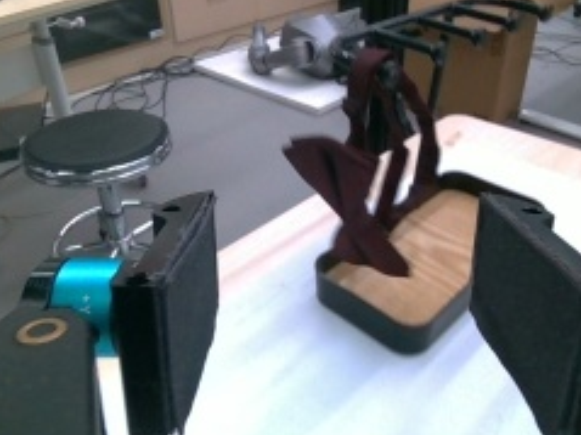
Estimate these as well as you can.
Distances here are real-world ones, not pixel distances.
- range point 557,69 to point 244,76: 154 centimeters.
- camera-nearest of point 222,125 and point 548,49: Point 222,125.
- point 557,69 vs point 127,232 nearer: Point 127,232.
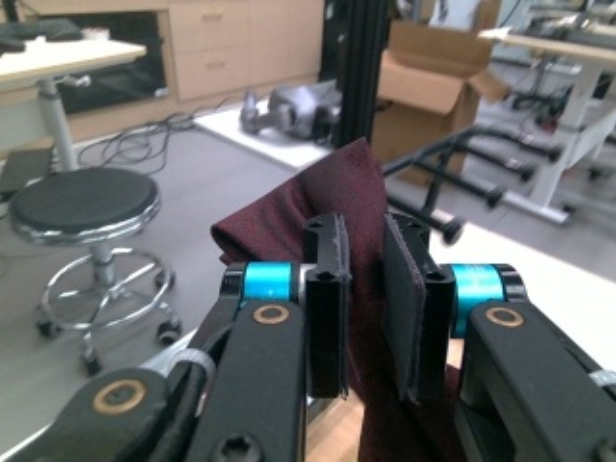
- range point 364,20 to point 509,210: 116 centimeters.
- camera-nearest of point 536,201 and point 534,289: Point 534,289.
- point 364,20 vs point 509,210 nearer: Point 364,20.
